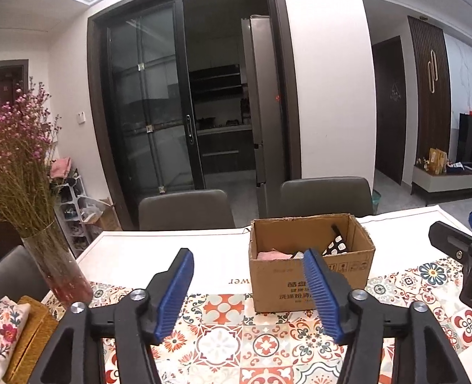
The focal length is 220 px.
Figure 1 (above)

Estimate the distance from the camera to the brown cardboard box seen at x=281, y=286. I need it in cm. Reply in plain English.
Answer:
37 centimeters.
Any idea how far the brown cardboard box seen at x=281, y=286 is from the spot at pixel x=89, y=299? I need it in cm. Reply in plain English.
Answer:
I'd say 51 centimeters.
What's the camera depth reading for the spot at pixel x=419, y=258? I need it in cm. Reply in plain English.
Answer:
44 centimeters.
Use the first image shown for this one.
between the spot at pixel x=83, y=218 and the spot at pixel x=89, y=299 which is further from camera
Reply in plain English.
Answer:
My answer is the spot at pixel x=83, y=218.
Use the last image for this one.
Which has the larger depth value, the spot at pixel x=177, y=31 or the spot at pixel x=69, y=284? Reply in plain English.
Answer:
That would be the spot at pixel x=177, y=31.
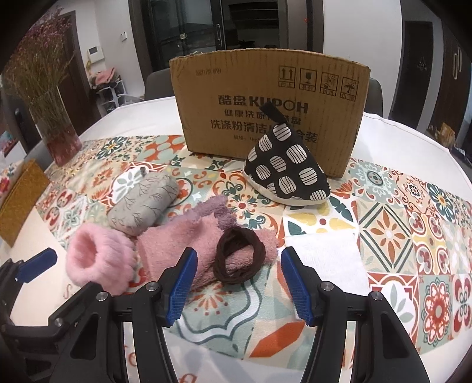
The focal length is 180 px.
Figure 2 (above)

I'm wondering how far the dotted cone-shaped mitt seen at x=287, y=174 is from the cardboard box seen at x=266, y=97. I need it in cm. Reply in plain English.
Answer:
They're about 9 centimeters apart.
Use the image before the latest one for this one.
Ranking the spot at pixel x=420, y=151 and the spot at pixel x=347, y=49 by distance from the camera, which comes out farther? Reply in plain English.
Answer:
It's the spot at pixel x=420, y=151.
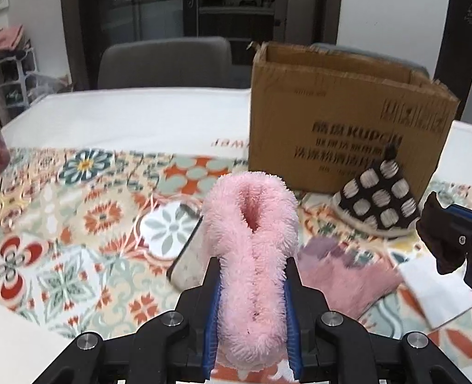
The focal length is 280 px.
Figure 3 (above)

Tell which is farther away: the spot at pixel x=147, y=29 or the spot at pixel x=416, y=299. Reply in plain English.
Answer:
That's the spot at pixel x=147, y=29.
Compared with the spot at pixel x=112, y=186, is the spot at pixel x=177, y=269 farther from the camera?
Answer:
no
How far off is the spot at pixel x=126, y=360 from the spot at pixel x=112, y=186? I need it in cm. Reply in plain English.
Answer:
They're about 32 centimeters apart.
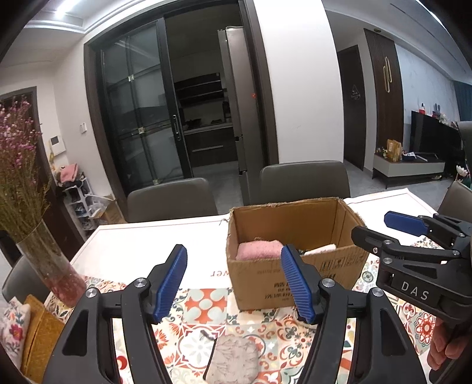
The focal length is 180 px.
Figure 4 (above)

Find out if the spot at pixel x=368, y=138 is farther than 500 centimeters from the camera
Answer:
no
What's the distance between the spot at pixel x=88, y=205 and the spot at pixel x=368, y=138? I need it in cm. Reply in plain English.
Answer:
They're about 369 centimeters apart.
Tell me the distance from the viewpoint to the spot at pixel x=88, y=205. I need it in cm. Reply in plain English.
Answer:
Somewhere near 137 centimeters.
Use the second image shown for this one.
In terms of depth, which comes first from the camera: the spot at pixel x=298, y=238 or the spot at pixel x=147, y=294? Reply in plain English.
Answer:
The spot at pixel x=147, y=294 is nearer the lens.
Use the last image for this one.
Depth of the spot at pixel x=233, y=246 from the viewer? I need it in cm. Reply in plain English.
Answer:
About 30 centimeters.
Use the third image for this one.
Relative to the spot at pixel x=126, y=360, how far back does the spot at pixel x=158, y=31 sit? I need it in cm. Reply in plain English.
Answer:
Looks like 133 centimeters.
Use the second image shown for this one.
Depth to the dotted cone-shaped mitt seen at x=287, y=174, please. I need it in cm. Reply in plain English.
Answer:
Depth: 17 centimeters.
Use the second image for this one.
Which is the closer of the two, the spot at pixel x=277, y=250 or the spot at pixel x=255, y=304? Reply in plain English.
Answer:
That's the spot at pixel x=255, y=304.
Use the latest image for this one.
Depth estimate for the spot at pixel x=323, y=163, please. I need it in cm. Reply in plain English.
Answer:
Its depth is about 64 centimeters.
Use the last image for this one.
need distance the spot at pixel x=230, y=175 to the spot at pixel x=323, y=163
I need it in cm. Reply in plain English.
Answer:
Roughly 234 centimeters in a straight line.
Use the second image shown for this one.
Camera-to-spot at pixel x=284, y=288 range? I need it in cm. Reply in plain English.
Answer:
About 14 centimeters from the camera.
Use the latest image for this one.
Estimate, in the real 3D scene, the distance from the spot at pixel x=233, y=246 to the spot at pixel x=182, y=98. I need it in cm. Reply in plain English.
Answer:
approx 345 centimeters
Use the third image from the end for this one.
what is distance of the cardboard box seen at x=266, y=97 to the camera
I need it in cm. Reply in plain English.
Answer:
Close to 17 centimeters.
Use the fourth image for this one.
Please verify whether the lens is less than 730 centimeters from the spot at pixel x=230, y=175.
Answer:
yes
